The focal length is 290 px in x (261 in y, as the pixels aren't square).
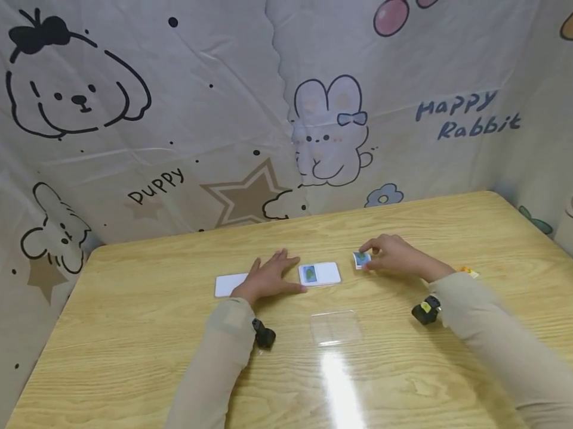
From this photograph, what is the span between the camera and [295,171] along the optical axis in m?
0.629

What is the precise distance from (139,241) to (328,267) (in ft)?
1.581

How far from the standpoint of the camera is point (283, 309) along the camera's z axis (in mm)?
544

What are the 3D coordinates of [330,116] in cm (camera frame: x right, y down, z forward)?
(7.9, -20.1, 55.0)

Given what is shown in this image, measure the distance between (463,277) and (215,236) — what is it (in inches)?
19.62

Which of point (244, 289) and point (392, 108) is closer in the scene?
point (244, 289)

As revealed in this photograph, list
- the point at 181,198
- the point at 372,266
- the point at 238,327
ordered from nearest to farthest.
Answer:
1. the point at 238,327
2. the point at 372,266
3. the point at 181,198

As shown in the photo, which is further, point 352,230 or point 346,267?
point 352,230

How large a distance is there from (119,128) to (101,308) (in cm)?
40.7

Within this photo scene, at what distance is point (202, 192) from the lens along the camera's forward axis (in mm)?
634

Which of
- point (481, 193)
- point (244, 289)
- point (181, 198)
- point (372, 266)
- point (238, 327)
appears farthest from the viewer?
point (481, 193)

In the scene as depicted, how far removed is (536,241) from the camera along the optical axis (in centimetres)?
62.0

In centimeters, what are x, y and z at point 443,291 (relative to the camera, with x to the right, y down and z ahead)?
(21.6, 11.9, 43.1)

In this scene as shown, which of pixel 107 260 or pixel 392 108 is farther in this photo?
pixel 107 260

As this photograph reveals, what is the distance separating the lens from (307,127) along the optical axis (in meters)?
0.568

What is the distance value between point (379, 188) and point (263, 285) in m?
0.374

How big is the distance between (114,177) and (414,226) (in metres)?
0.653

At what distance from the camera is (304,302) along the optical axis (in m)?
0.549

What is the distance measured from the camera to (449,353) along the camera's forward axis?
1.555ft

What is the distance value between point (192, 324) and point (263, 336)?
0.151 m

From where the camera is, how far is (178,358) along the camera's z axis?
48.8 cm

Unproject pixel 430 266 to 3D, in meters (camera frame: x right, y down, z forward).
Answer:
(0.224, 0.091, 0.486)

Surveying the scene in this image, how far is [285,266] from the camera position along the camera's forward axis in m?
0.591
